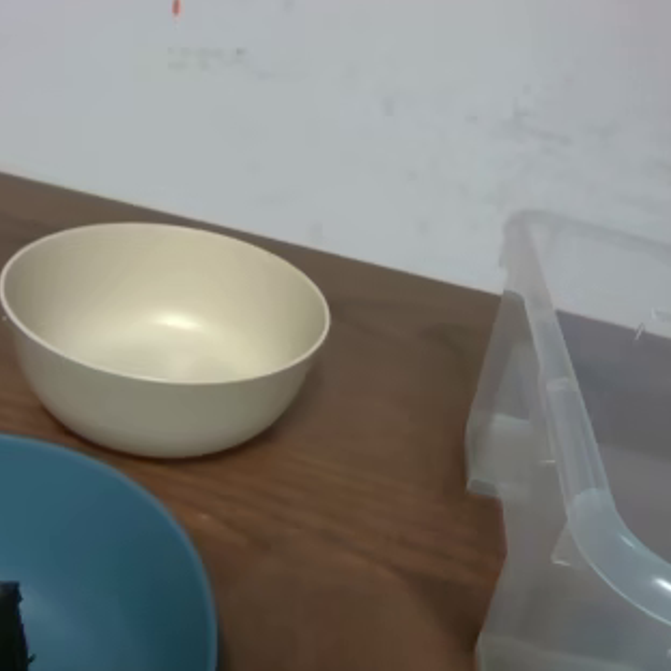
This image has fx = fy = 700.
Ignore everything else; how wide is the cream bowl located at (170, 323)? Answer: ~14.8 cm
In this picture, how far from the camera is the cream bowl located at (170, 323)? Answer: ~43.8 cm
